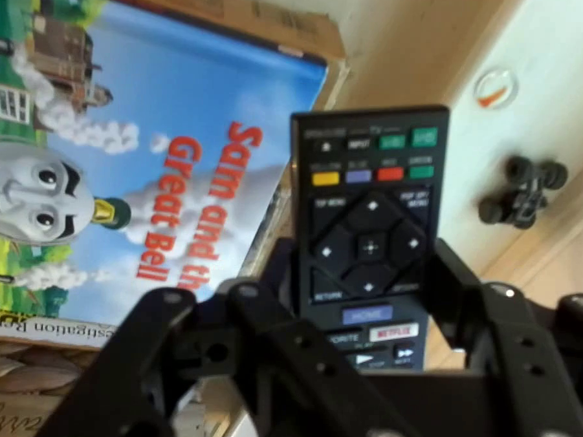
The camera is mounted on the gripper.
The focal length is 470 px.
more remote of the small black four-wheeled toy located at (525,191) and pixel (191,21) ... the small black four-wheeled toy located at (525,191)
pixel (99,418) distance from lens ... 8 cm
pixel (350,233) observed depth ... 14 cm
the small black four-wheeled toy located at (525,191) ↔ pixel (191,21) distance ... 17 cm
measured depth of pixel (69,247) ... 25 cm
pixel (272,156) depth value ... 22 cm
